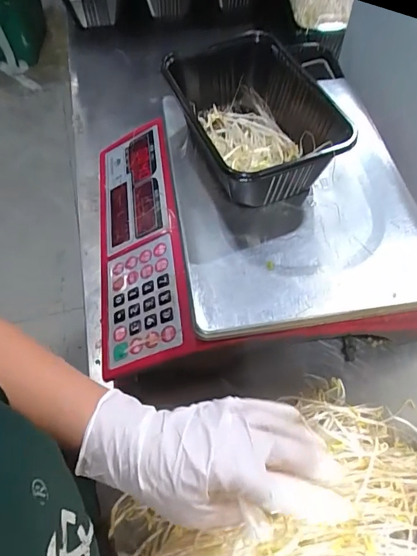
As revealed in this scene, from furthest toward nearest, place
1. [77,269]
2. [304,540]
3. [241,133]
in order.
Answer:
1. [77,269]
2. [241,133]
3. [304,540]

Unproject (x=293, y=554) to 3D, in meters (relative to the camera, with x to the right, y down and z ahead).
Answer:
(0.064, 0.208, 0.331)

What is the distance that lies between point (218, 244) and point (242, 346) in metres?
0.091

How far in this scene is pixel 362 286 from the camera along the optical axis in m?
0.358

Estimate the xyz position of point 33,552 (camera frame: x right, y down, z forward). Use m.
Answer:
(-0.077, 0.121, 0.193)

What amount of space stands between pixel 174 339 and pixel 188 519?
13.7 centimetres

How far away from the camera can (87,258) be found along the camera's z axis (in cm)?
51.2

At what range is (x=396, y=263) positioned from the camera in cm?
36.8

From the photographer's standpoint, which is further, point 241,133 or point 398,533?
point 241,133

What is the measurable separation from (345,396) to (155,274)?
0.213 meters

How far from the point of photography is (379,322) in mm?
369

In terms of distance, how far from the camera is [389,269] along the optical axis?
1.196 feet

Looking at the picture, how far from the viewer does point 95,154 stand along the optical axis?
1.863 feet

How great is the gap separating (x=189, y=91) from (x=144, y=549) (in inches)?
17.17

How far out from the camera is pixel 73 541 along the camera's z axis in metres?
0.227

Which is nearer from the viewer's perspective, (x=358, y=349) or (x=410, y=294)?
(x=410, y=294)

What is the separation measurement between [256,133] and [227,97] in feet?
0.215

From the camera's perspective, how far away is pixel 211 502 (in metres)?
0.290

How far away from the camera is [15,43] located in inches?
79.50

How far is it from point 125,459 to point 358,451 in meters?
0.197

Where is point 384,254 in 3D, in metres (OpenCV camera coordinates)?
(0.149, -0.020, 0.372)

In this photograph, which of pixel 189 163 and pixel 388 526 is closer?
pixel 388 526

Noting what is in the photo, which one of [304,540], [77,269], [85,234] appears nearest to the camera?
[304,540]
